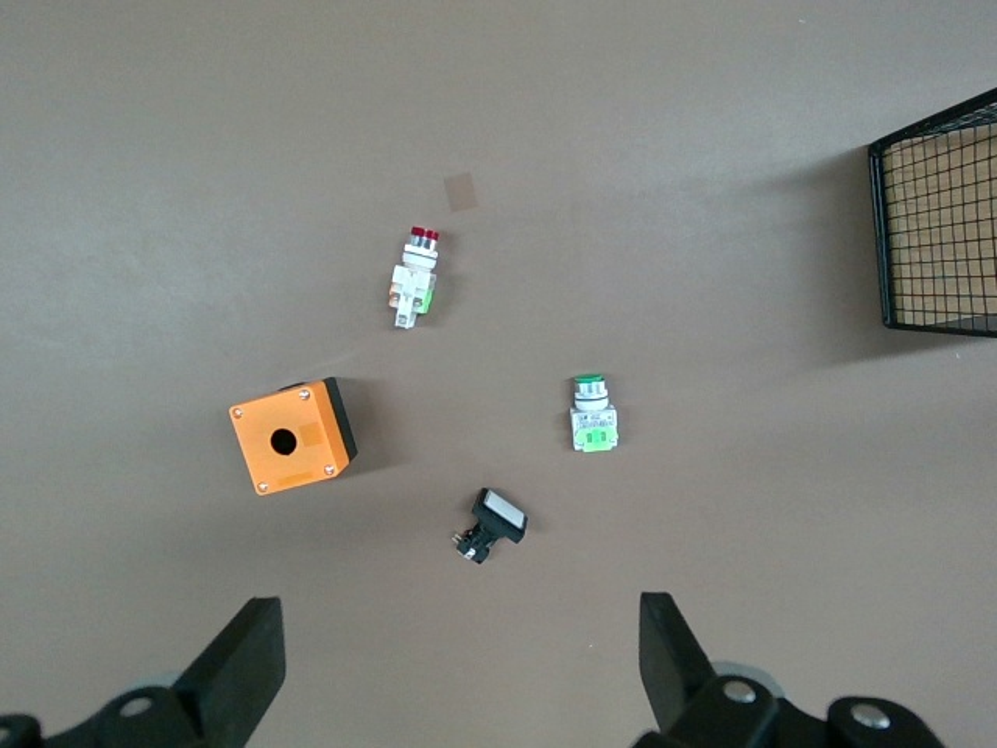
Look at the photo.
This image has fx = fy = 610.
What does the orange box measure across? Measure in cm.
8.8 cm
